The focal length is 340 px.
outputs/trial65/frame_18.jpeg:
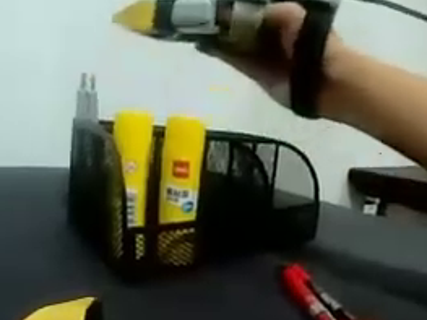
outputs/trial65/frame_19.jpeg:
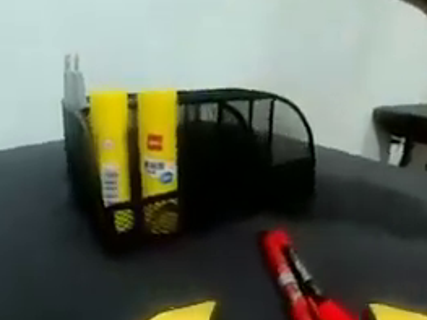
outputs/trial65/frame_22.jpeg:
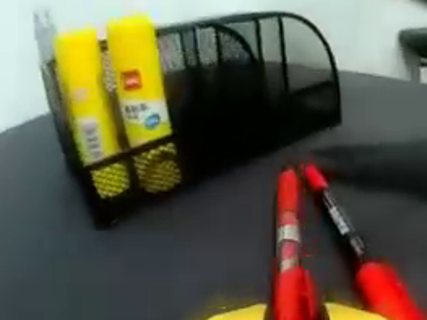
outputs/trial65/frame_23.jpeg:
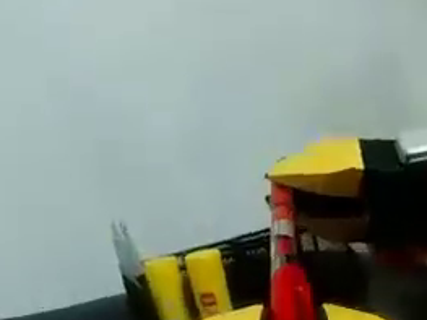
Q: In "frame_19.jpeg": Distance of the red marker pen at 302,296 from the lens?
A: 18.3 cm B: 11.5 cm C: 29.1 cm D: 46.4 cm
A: A: 18.3 cm
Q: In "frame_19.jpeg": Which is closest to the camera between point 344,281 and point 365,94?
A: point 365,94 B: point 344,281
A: B: point 344,281
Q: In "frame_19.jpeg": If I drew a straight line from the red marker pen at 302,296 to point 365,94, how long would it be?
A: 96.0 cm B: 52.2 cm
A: A: 96.0 cm
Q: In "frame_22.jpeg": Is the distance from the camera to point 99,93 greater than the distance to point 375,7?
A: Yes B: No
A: B: No
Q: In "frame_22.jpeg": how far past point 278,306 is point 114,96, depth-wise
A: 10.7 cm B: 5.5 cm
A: A: 10.7 cm
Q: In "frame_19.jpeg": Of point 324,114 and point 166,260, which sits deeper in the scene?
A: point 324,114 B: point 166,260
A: A: point 324,114
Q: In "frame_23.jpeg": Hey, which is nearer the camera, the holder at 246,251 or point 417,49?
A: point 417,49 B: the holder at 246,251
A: B: the holder at 246,251
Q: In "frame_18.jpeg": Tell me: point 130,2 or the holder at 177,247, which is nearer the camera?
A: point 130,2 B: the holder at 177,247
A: B: the holder at 177,247
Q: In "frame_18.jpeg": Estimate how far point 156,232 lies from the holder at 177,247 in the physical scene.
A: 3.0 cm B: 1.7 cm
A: A: 3.0 cm
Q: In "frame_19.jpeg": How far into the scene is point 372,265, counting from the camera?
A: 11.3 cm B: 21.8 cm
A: B: 21.8 cm
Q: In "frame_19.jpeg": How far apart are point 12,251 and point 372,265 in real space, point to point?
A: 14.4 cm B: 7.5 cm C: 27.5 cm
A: C: 27.5 cm
